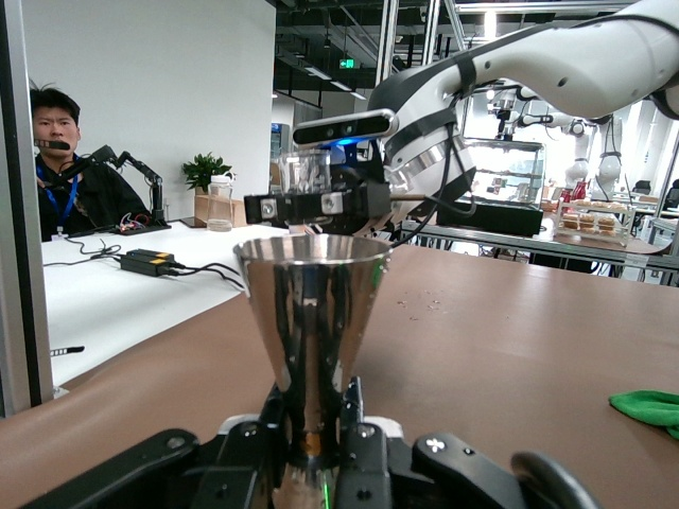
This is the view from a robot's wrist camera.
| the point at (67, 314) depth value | 0.682 meters |
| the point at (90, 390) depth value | 0.454 meters |
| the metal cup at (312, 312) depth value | 0.104 meters |
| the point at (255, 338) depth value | 0.644 meters |
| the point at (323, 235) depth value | 0.140 meters |
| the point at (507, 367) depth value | 0.623 meters |
